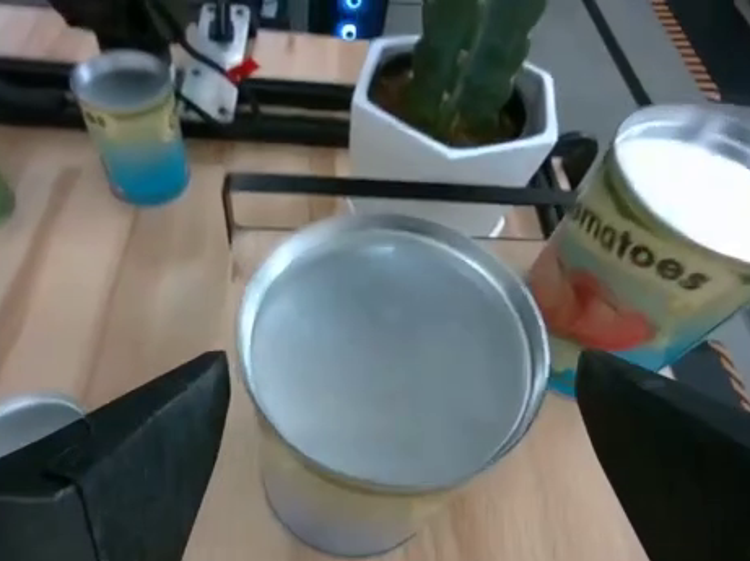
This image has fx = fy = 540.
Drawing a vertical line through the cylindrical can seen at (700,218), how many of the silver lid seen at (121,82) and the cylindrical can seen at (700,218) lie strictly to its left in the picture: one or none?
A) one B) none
A
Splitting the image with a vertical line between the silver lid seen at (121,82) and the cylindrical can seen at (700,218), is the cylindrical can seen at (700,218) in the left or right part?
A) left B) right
B
